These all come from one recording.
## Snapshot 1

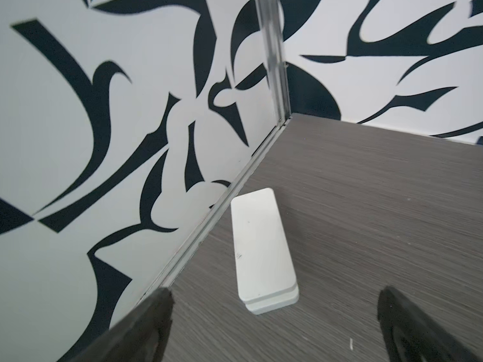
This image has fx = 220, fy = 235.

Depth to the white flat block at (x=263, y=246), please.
roughly 0.271 m

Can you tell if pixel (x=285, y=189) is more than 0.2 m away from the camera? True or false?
true

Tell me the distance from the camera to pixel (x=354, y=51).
roughly 0.393 m

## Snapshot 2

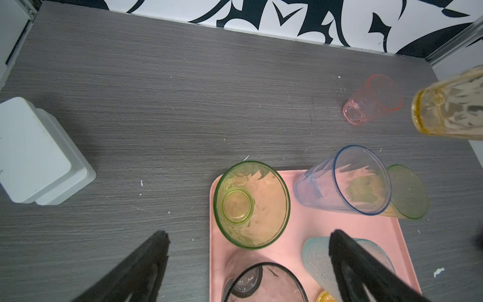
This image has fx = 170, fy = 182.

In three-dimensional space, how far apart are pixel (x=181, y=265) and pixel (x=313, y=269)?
roughly 0.204 m

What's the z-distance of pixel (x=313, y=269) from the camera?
roughly 0.255 m

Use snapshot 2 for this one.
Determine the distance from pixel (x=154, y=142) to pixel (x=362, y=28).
roughly 0.646 m

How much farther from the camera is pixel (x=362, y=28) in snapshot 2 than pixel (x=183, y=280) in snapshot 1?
0.174 m

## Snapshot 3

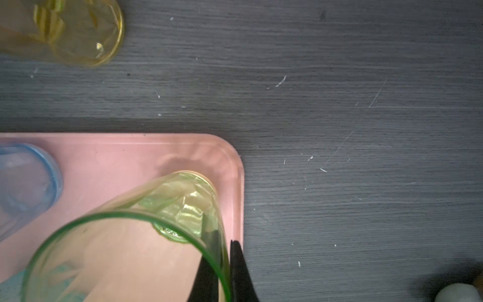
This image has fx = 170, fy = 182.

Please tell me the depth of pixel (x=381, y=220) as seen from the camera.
roughly 0.179 m

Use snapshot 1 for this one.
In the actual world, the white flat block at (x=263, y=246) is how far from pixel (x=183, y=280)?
roughly 0.142 m

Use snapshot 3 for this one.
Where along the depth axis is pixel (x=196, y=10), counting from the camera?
roughly 0.135 m

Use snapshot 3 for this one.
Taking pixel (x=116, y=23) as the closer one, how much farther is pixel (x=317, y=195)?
roughly 0.038 m

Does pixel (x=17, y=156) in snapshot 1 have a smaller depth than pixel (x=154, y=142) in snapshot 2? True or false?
true

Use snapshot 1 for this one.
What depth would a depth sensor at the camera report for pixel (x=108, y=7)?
roughly 0.256 m

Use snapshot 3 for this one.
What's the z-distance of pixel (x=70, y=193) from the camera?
roughly 0.150 m

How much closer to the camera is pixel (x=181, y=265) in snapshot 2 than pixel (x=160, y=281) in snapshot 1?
0.127 m

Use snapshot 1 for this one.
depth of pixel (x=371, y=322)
roughly 0.232 m

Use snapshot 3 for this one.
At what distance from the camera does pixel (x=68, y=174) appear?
roughly 0.147 m

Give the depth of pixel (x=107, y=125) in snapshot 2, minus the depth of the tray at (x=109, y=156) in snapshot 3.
0.162 m

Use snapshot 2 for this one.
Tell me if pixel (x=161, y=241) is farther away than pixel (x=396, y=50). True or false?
false

